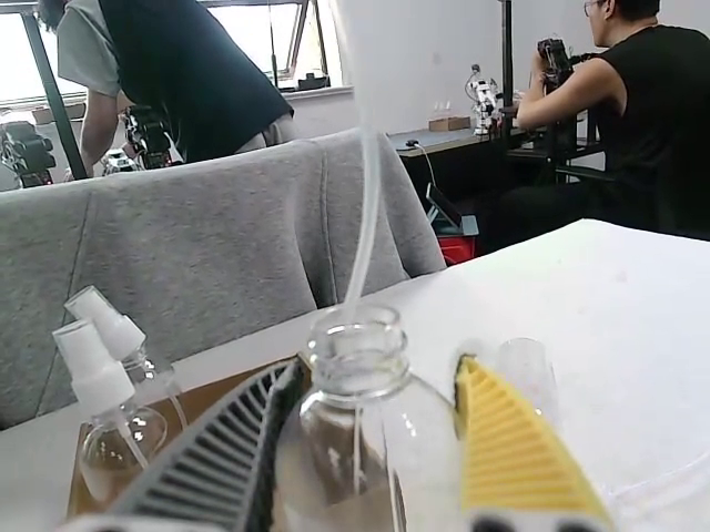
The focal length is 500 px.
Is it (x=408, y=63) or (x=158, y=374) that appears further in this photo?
(x=408, y=63)

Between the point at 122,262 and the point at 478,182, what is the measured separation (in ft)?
7.807

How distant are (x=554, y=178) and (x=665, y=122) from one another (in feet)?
1.994

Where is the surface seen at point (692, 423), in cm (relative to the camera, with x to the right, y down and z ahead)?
(21.6, 10.0, 32.0)

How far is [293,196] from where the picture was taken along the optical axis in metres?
0.526

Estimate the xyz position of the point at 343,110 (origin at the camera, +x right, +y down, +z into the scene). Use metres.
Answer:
(-0.062, -0.914, 2.923)

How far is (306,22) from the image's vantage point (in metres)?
2.859

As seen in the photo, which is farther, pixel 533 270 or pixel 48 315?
pixel 533 270

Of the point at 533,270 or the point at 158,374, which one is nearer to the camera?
the point at 158,374

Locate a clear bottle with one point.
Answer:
[357,366]

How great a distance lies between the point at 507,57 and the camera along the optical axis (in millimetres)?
2455

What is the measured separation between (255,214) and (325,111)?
2516 mm

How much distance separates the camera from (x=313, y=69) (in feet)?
9.622

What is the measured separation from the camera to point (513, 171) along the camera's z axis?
251.5 centimetres

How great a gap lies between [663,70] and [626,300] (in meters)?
1.399

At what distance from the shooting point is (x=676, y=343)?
1.351ft

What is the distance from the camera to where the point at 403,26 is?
2.983 meters

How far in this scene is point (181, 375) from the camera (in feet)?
1.590
